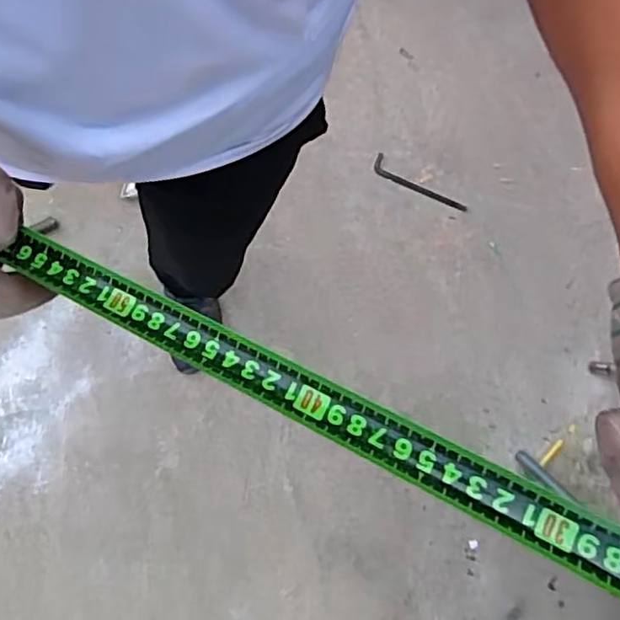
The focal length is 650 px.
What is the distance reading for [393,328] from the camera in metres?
1.38

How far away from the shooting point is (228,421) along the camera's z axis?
1.27 m

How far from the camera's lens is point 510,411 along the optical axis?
1376 millimetres

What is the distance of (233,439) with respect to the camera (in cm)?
127.0

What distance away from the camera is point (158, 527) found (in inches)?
48.68

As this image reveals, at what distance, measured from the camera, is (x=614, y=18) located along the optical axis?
27.0 centimetres

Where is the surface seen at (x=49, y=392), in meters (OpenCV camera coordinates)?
(-0.499, 0.154, 1.208)

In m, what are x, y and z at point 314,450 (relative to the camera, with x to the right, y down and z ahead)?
(0.003, 0.266, 1.285)

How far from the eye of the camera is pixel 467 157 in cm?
144.4

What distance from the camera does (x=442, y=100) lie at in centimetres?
145.7

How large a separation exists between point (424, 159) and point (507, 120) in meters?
0.23

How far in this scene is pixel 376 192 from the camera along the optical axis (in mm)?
1378

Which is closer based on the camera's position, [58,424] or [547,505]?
[547,505]

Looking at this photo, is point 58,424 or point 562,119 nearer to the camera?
point 58,424

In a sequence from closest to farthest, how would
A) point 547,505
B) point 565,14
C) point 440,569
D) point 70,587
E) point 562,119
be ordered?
point 547,505 < point 565,14 < point 70,587 < point 440,569 < point 562,119

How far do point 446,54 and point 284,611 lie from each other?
1.23 metres

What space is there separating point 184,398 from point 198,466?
132 mm

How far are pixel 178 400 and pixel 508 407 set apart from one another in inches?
26.13

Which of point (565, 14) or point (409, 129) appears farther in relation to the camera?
point (409, 129)

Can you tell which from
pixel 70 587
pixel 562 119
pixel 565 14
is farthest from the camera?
pixel 562 119

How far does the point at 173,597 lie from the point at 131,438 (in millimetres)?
301

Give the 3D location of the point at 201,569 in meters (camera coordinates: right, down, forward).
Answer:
(-0.209, 0.482, 1.243)

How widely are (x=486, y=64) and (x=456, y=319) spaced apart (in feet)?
1.96
